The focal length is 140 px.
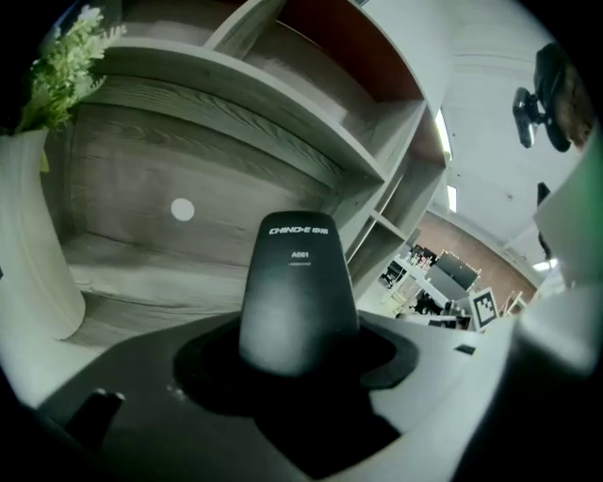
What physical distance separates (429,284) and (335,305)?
6.628 ft

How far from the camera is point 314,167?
0.28 metres

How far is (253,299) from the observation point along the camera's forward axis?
0.240 ft

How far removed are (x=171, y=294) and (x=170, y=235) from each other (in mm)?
131

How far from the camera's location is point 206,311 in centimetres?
21.0

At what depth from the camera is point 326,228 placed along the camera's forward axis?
10.4 centimetres

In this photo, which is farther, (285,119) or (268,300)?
(285,119)

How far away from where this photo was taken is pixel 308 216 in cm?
10.7

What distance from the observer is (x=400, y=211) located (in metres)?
0.41

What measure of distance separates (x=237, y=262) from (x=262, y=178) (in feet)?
0.71

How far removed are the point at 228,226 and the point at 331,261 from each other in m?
0.28

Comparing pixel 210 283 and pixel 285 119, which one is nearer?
pixel 285 119

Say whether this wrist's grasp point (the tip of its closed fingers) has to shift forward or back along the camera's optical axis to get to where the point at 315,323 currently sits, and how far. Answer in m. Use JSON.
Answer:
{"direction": "back", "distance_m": 0.042}

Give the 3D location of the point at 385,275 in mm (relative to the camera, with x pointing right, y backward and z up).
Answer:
(1766, -2641, -705)

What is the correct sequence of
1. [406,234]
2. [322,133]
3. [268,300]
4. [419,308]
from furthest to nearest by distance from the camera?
[419,308] > [406,234] > [322,133] > [268,300]

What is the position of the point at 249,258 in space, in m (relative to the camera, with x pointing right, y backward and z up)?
(-0.133, -0.357, -0.045)

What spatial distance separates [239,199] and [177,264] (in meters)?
0.20

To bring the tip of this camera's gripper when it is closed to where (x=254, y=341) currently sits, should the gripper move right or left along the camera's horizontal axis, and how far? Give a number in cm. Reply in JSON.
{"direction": "left", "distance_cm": 3.1}

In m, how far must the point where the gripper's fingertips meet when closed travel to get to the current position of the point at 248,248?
0.27

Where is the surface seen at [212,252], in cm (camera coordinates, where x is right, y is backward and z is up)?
(-21.1, -31.0, -2.8)

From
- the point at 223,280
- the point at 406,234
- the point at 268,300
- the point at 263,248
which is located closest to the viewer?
the point at 268,300

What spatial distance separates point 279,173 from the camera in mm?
279

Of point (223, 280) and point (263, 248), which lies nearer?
point (263, 248)

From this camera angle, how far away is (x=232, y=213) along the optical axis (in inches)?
11.28

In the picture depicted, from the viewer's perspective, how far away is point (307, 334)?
6.4 centimetres

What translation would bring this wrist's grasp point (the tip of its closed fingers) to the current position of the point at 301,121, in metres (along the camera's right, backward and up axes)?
(-0.006, -0.049, 0.215)

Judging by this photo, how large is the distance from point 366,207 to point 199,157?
32.2 cm
